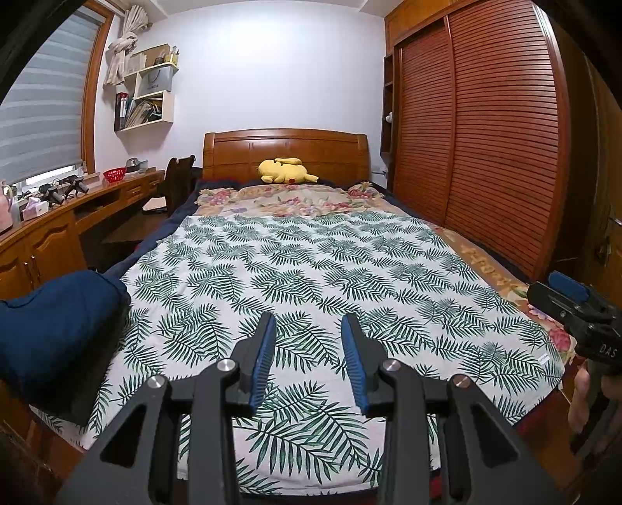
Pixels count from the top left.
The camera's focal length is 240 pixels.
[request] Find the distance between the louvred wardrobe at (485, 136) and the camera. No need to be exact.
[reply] About 77 centimeters
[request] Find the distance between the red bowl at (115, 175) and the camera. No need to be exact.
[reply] About 134 centimeters
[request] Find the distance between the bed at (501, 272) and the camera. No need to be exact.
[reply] About 63 centimeters
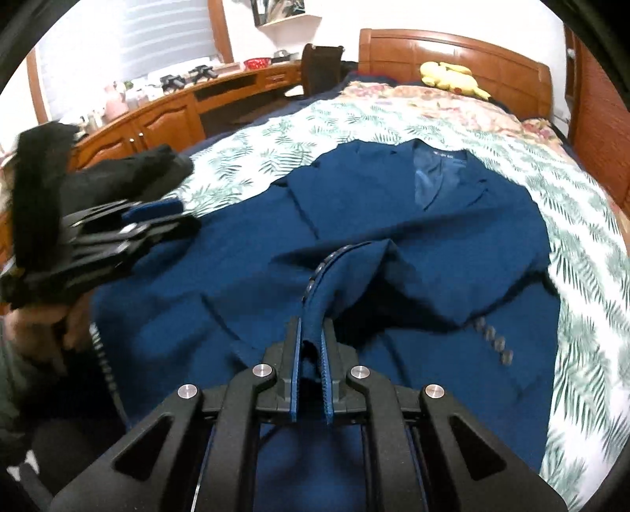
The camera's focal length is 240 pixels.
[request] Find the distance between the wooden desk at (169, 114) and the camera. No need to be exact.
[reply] About 92 centimeters
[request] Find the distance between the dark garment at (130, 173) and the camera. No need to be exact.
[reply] About 38 centimeters
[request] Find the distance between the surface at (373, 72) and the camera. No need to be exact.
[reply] About 134 centimeters
